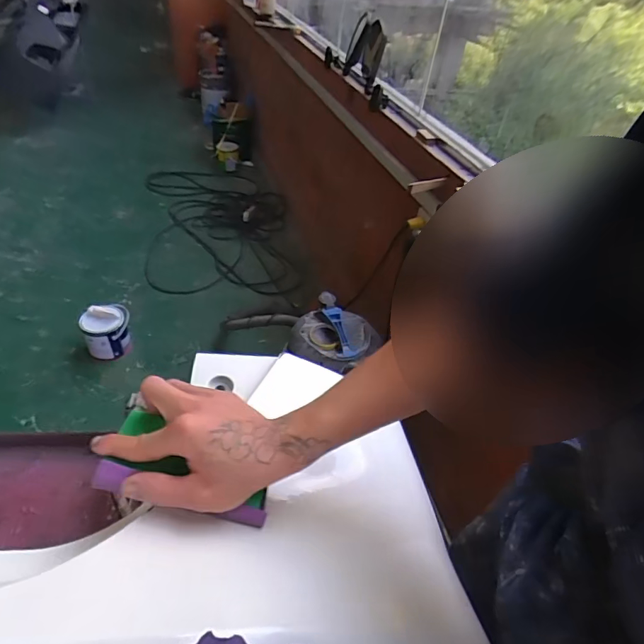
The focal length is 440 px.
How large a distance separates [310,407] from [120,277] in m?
1.912

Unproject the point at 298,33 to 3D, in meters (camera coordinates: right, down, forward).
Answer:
(-0.099, -1.209, 1.839)

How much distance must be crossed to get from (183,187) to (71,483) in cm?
229.0

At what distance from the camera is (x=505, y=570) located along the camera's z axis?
46.8 centimetres

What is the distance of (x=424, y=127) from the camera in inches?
46.54

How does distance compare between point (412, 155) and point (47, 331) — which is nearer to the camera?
point (412, 155)

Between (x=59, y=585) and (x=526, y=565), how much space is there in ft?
1.364

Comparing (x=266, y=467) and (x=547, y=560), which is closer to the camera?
(x=266, y=467)

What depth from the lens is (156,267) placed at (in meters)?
2.073

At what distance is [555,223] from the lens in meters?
0.329

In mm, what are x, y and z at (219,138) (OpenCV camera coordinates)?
(-604, -1085, 2592)

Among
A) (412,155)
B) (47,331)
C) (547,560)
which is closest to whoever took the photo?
(547,560)

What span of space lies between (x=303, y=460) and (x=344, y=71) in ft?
5.187

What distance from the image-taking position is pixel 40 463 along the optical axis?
0.528m

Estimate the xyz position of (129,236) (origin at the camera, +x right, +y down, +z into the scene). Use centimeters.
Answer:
(-96.6, -43.2, 220.4)

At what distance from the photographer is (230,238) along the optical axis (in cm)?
227.0

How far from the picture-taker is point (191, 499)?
32.9 cm

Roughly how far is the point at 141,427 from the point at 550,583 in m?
0.405

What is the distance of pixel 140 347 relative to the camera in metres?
1.780

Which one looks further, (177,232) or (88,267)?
(177,232)

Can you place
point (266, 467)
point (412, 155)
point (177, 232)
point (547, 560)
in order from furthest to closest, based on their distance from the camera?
1. point (177, 232)
2. point (412, 155)
3. point (547, 560)
4. point (266, 467)

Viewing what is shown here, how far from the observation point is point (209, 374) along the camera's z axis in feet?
1.696

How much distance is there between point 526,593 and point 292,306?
160.5 centimetres
